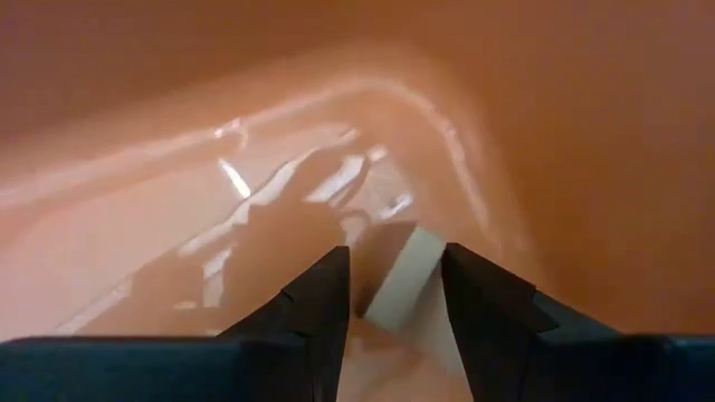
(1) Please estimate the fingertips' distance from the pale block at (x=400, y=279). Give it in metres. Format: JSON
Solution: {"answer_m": 0.005}
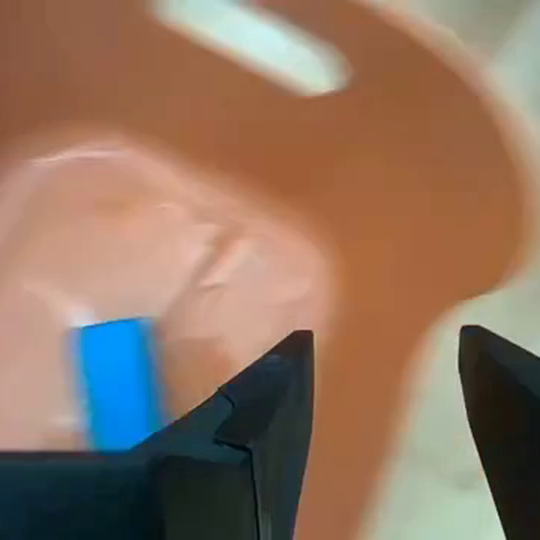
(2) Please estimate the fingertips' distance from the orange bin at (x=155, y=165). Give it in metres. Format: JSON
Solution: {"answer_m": 0.148}
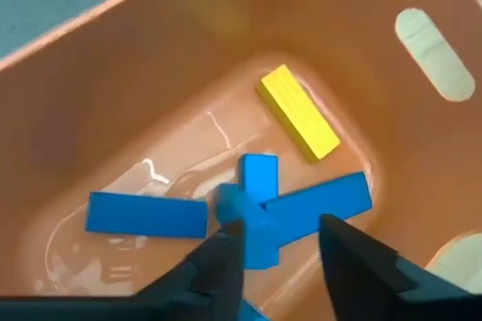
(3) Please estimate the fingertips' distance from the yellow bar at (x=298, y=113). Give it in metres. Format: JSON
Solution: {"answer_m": 0.142}
